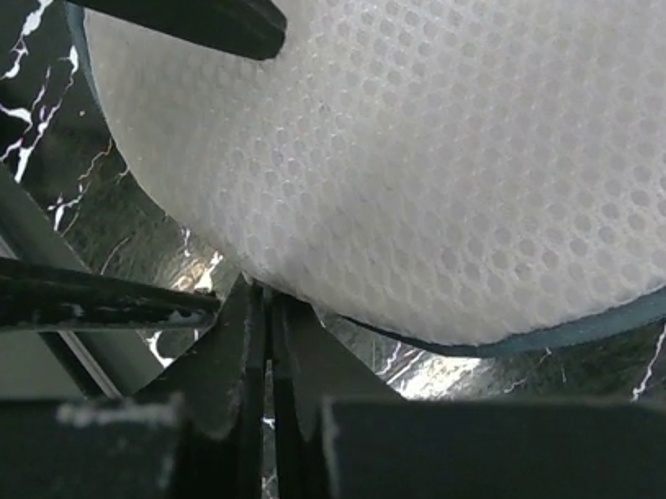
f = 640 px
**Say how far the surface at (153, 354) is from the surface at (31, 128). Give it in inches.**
5.1 inches

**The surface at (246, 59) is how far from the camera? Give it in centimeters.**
12.3 centimeters

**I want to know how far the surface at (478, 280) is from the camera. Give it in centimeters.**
11.2 centimeters

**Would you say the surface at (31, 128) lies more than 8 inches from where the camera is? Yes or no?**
Yes

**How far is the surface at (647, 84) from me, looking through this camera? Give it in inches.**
4.2 inches

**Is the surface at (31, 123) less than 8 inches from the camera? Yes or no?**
No

